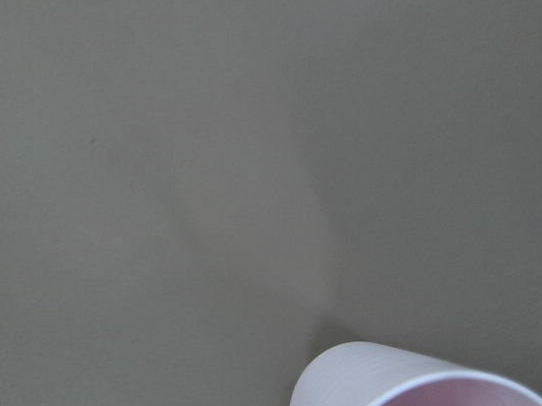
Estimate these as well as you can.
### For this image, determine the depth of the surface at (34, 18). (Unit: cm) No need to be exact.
21

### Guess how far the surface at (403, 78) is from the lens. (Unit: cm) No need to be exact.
21

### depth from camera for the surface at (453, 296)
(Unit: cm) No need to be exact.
21

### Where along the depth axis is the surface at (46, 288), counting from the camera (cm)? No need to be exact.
20

